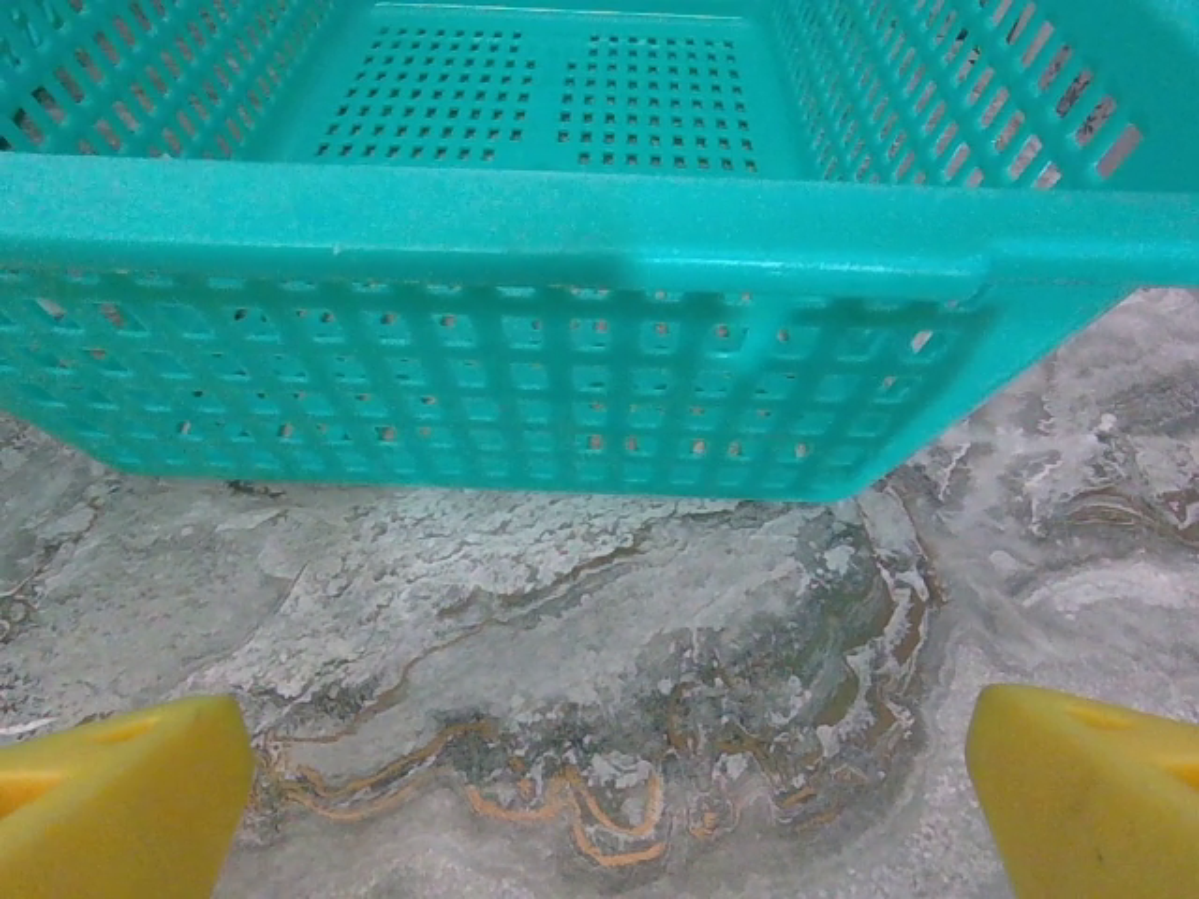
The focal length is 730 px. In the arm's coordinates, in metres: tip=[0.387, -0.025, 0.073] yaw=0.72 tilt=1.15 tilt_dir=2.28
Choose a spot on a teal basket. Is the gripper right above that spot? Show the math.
Teal basket: at (694, 248)
Going straight down, the gripper lands at: (603, 837)
Error right in the image ~ 0.009 m
Error up in the image ~ 0.032 m
Image right, in the arm's axes = (cos(yaw), sin(yaw)) = (cos(0.72), sin(0.72)) = (0.752, 0.659)
Image up, in the arm's axes = (-sin(yaw), cos(yaw)) = (-0.659, 0.752)
Move = error right * image right + error up * image up = 0.009 * (0.752, 0.659) + 0.032 * (-0.659, 0.752) = (-0.014, 0.030) m
Goal = tip + move = (0.387, -0.025) + (-0.014, 0.030) = (0.373, 0.005) m
Distance to move = sqrt((-0.014)**2 + 0.030**2) = 0.033 m
Lined up (within 0.02 m)? 0.033 >= 0.02, so no
